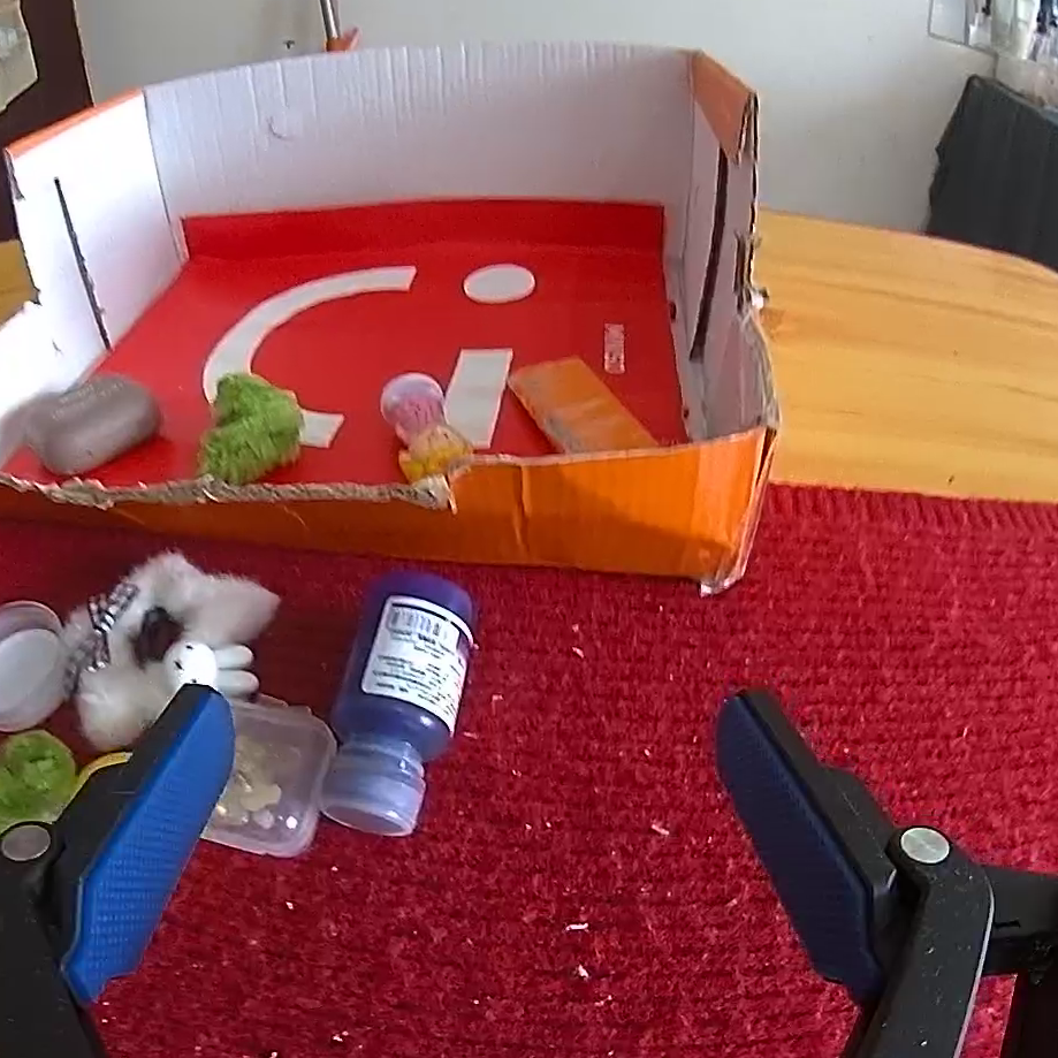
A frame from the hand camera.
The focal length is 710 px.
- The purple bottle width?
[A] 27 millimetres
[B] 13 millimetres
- [A] 27 millimetres
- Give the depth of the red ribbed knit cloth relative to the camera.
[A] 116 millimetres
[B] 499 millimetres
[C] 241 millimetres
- [A] 116 millimetres
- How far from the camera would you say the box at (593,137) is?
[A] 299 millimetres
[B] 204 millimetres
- [A] 299 millimetres
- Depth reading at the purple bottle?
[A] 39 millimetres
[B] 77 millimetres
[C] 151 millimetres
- [C] 151 millimetres
